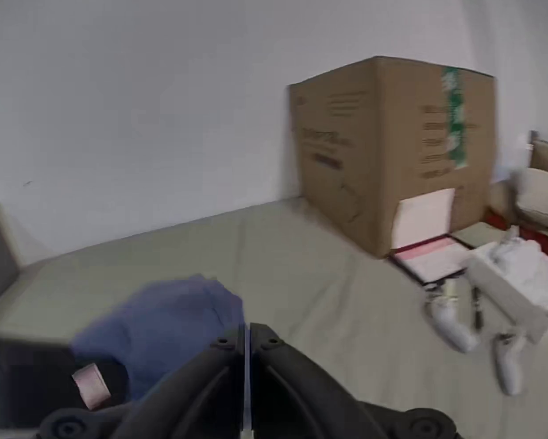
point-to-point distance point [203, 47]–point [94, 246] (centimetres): 99.8
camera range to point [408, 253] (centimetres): 61.6
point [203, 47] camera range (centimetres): 82.0
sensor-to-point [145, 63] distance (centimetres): 77.7
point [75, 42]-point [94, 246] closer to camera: point [75, 42]
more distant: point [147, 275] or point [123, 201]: point [123, 201]
